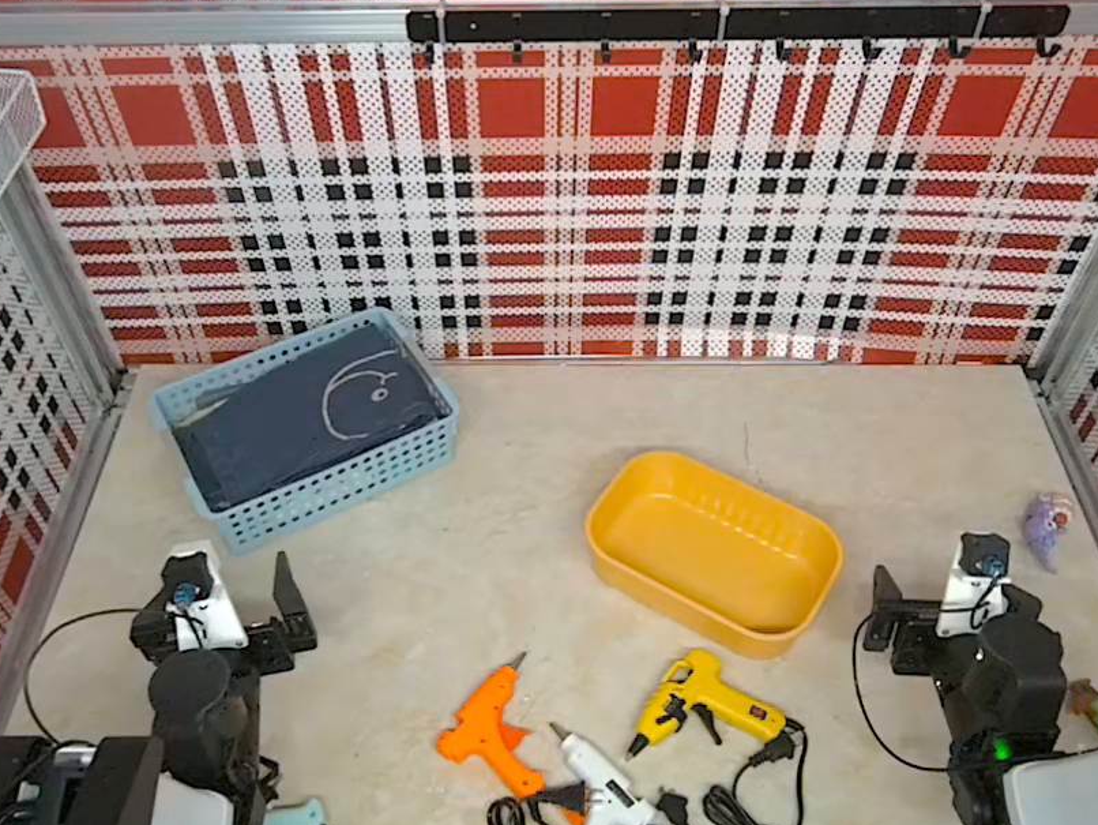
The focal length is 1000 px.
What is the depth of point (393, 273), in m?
1.190
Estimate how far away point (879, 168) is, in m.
1.079
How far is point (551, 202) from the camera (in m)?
1.111
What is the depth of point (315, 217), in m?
1.124
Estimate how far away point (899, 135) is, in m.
1.046
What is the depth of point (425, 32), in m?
0.905
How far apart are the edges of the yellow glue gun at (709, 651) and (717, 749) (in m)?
0.093
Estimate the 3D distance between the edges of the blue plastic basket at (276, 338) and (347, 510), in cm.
23.2
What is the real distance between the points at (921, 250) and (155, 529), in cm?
92.8
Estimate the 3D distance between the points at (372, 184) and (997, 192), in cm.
68.5
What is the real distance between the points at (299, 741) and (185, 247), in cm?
58.6
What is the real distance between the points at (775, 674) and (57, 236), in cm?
90.6
